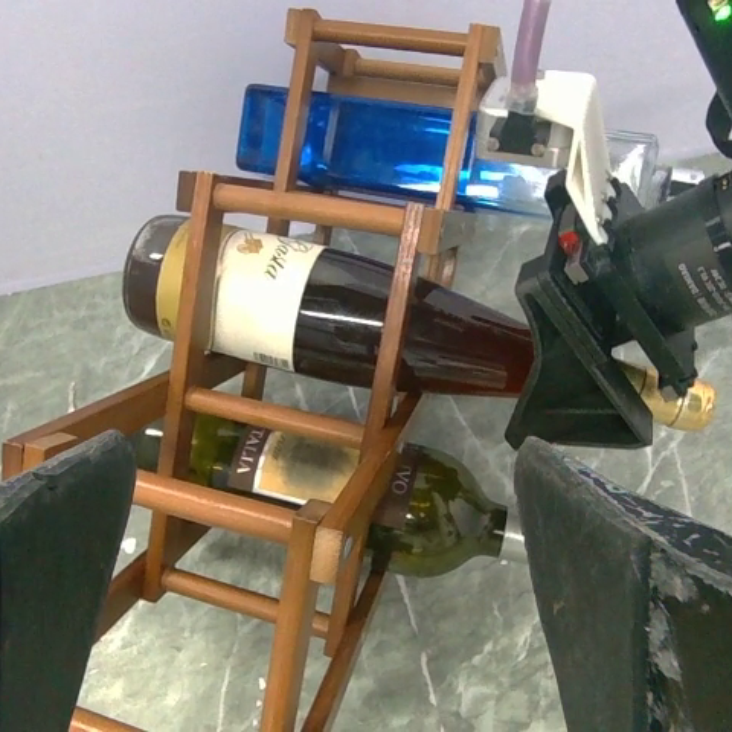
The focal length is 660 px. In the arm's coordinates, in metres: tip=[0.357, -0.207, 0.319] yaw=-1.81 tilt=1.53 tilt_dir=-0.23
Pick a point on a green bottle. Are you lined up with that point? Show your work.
Green bottle: pixel (443, 525)
Spot straight below the gripper: (341, 572)
Error right in the image ≈ 0.046 m
Error up in the image ≈ 0.072 m
Image right, in the arm's axes = (cos(yaw), sin(yaw)) = (cos(-1.81), sin(-1.81)) = (-0.237, -0.972)
Image up, in the arm's axes = (-sin(yaw), cos(yaw)) = (0.972, -0.237)
Move = error right · image right + error up · image up = 0.046 · (-0.237, -0.972) + 0.072 · (0.972, -0.237) = (0.059, -0.062) m
Goal = tip + move = (0.357, -0.207) + (0.059, -0.062) = (0.416, -0.269) m
Distance to move = √(0.059² + (-0.062)²) = 0.086 m
Lined up (within 0.02 m)? 0.086 ≥ 0.02, so no
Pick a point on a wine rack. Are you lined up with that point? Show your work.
Wine rack: pixel (321, 529)
Spot straight below the gripper: (341, 572)
Error right in the image ≈ -0.007 m
Error up in the image ≈ 0.011 m
Image right, in the arm's axes = (cos(yaw), sin(yaw)) = (cos(-1.81), sin(-1.81)) = (-0.237, -0.972)
Image up, in the arm's axes = (-sin(yaw), cos(yaw)) = (0.972, -0.237)
Move = error right · image right + error up · image up = -0.007 · (-0.237, -0.972) + 0.011 · (0.972, -0.237) = (0.012, 0.004) m
Goal = tip + move = (0.357, -0.207) + (0.012, 0.004) = (0.369, -0.203) m
Distance to move = √(0.012² + 0.004²) = 0.013 m
Lined up (within 0.02 m)? 0.013 < 0.02, so yes
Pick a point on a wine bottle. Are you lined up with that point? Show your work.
Wine bottle: pixel (299, 316)
Spot straight below the gripper: (341, 572)
Error right in the image ≈ -0.028 m
Error up in the image ≈ 0.154 m
Image right, in the arm's axes = (cos(yaw), sin(yaw)) = (cos(-1.81), sin(-1.81)) = (-0.237, -0.972)
Image up, in the arm's axes = (-sin(yaw), cos(yaw)) = (0.972, -0.237)
Move = error right · image right + error up · image up = -0.028 · (-0.237, -0.972) + 0.154 · (0.972, -0.237) = (0.156, -0.009) m
Goal = tip + move = (0.357, -0.207) + (0.156, -0.009) = (0.513, -0.216) m
Distance to move = √(0.156² + (-0.009)²) = 0.156 m
Lined up (within 0.02 m)? 0.156 ≥ 0.02, so no
